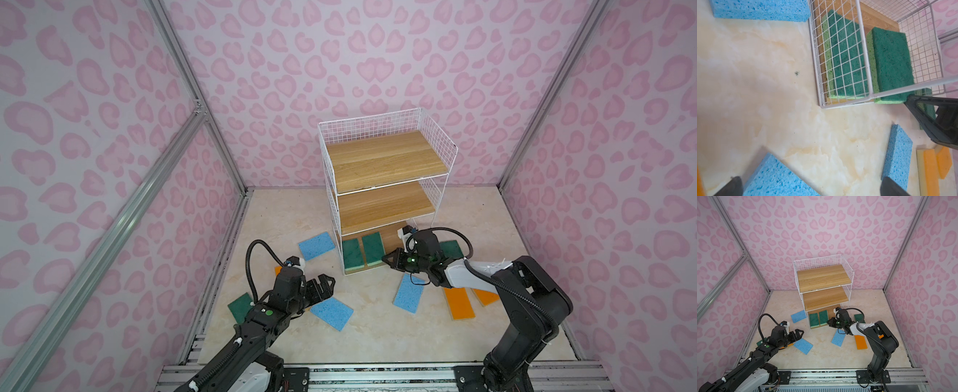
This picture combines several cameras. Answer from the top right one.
The image puts point [875, 104] at a depth of 0.31 metres.
The image puts point [806, 119] at a depth of 0.19 metres.
The image puts point [912, 153] at a depth of 0.39 metres.
The image puts point [739, 148] at a depth of 0.13 metres.
The image puts point [828, 170] at a depth of 0.20 metres.
The image puts point [902, 36] at a depth of 0.32 metres.
The vector from point [739, 148] to point [806, 119] has a length of 0.09 metres.
Measured from the camera, point [943, 156] is 0.48 metres away.
